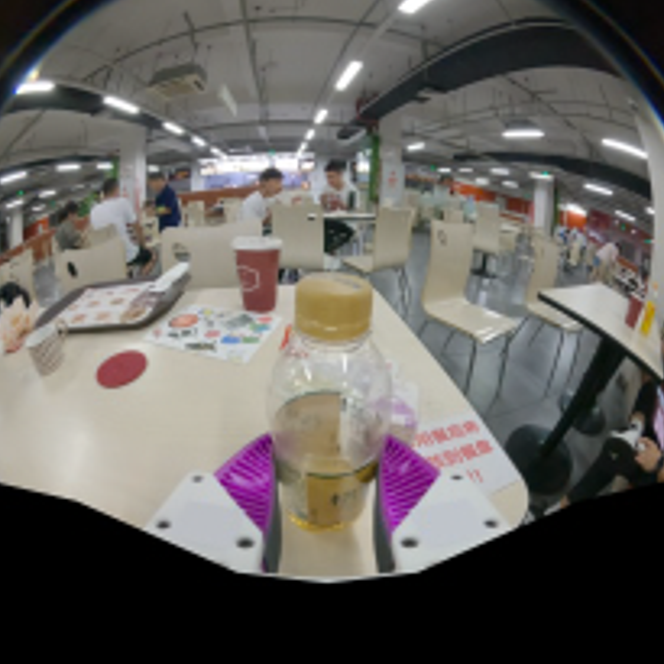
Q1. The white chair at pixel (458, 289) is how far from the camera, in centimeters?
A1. 145.2

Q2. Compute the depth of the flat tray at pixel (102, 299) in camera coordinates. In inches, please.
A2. 20.5

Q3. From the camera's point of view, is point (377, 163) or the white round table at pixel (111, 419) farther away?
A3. point (377, 163)

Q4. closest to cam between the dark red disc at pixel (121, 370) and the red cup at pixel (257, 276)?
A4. dark red disc

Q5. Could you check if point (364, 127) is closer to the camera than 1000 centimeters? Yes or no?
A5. yes

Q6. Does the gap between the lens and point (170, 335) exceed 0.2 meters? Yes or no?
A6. yes

